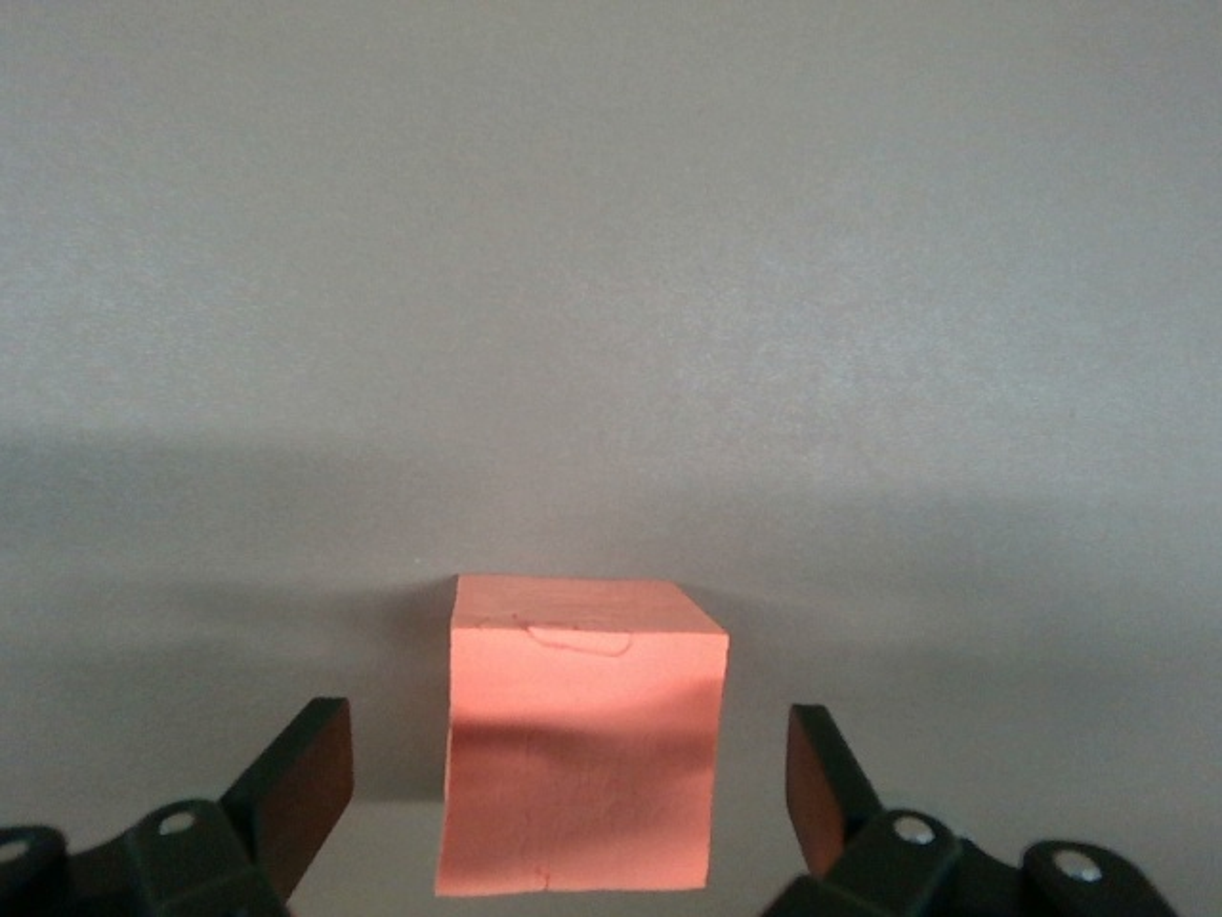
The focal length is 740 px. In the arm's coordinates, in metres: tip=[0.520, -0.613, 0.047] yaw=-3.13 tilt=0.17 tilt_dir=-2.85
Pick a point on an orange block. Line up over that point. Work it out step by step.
Orange block: at (583, 734)
Going straight down, the gripper lands at: (570, 746)
Error right in the picture ≈ 0.002 m
Error up in the picture ≈ 0.006 m
Picture right, in the arm's axes = (cos(yaw), sin(yaw)) = (cos(-3.13), sin(-3.13)) = (-1.000, -0.012)
Picture up, in the arm's axes = (-sin(yaw), cos(yaw)) = (0.012, -1.000)
Move = error right × picture right + error up × picture up = 0.002 × (-1.000, -0.012) + 0.006 × (0.012, -1.000) = (-0.002, -0.006) m
Goal = tip + move = (0.520, -0.613) + (-0.002, -0.006) = (0.518, -0.619) m
Length of the move = √((-0.002)² + (-0.006)²) = 0.006 m
Lined up already (within 0.02 m)? 0.006 < 0.02, so yes
